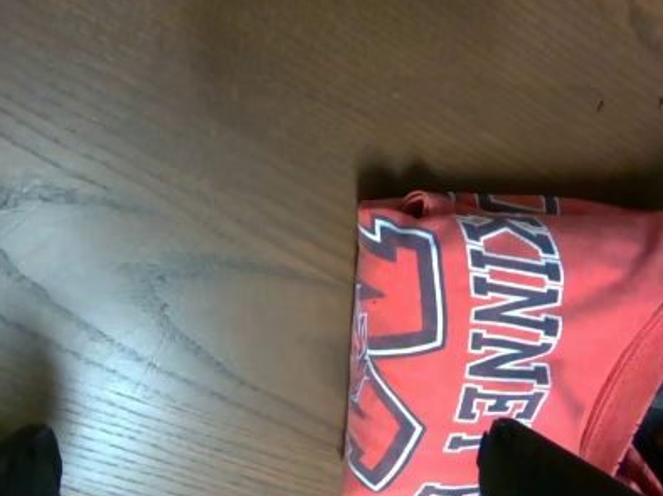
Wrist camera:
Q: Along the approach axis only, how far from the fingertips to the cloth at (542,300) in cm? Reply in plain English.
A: 13.9cm.
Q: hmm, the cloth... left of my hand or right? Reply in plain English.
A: I'm going with right.
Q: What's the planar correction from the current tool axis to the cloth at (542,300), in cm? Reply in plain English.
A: It's 12.1cm to the right and 5.2cm down.
